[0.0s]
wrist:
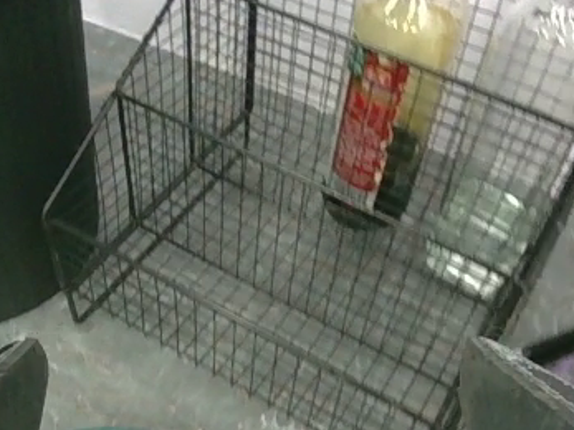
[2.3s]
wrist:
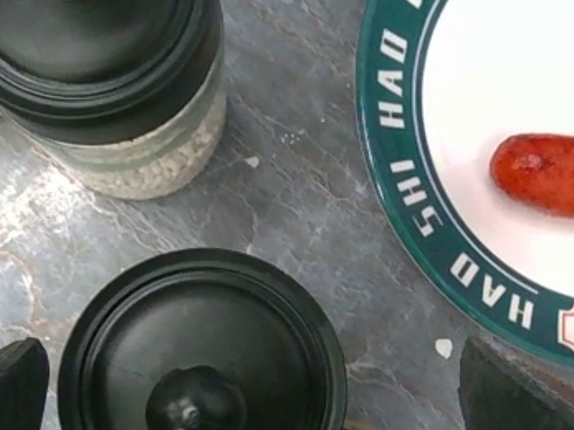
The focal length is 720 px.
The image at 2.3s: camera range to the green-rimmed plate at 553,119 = 27.2 centimeters
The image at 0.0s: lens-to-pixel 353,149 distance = 46.3 centimeters
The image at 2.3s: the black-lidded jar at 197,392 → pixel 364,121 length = 15.3 centimeters
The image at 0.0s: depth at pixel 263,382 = 47.0 centimeters
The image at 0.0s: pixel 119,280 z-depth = 51.5 centimeters
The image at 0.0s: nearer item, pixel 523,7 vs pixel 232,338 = pixel 523,7
